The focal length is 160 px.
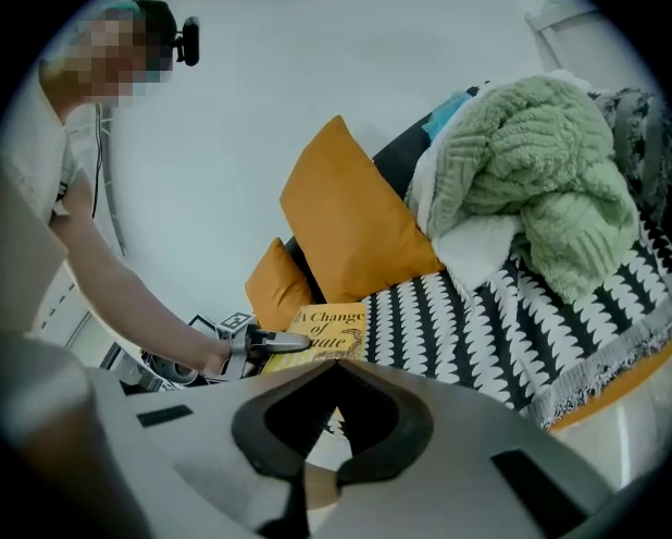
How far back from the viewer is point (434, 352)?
0.217m

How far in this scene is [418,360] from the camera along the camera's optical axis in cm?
23.0

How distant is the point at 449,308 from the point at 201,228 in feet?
4.083

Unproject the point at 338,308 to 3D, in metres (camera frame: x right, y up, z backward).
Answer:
(0.006, -0.083, -0.339)

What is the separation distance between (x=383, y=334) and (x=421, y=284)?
0.452 feet

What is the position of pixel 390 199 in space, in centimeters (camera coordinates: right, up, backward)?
(12.0, 15.5, -33.8)

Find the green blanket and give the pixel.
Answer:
(537,178)

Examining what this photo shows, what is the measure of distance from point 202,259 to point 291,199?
0.985m

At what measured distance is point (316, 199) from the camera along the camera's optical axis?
0.444 m

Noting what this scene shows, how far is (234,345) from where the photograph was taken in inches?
8.92

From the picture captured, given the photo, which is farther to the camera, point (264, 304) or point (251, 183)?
point (264, 304)

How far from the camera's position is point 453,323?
0.219m

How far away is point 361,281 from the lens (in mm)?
422

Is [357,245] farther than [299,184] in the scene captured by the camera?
No

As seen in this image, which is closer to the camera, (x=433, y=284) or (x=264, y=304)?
(x=433, y=284)

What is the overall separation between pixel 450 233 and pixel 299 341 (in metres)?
0.349

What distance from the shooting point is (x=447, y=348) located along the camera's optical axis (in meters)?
0.200

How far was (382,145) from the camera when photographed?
45.5 centimetres
